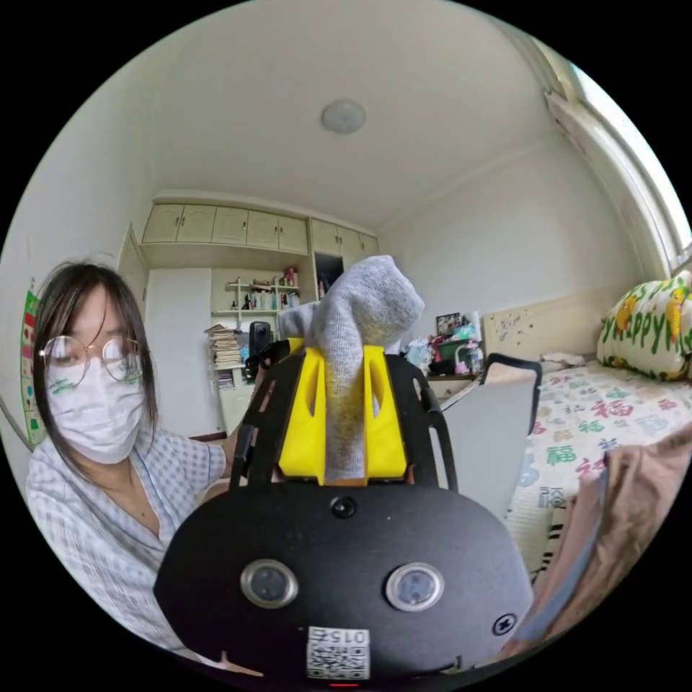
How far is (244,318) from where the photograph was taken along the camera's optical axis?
279.3 centimetres

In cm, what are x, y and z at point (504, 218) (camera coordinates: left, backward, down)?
(-203.9, -184.1, -174.8)

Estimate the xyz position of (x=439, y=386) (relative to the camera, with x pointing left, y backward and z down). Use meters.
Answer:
(-1.032, -2.159, 0.382)

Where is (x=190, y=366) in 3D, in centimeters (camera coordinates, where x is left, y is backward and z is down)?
(222.4, -237.1, 19.3)

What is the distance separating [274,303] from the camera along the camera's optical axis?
2.973 meters

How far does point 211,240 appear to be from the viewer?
2.053 meters

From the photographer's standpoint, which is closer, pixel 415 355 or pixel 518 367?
pixel 518 367

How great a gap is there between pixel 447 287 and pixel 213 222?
11.169 feet

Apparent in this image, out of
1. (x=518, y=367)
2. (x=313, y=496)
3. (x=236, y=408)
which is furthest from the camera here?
(x=236, y=408)

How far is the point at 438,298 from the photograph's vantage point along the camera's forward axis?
2794 millimetres

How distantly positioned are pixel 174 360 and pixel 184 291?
3.375 ft

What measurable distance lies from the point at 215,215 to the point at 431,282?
129.22 inches

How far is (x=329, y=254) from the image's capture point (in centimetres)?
293.6

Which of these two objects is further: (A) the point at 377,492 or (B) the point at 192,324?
(B) the point at 192,324

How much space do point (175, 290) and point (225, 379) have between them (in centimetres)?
167.4

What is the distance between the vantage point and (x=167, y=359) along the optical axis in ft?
7.150

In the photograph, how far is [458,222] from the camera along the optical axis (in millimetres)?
2374

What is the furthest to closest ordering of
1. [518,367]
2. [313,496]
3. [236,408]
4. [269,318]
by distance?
[269,318], [236,408], [518,367], [313,496]

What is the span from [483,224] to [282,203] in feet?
9.637

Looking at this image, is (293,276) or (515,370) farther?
(293,276)

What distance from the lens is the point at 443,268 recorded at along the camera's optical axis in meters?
2.673

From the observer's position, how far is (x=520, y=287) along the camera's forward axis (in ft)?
6.081

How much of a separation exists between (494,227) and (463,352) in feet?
5.806
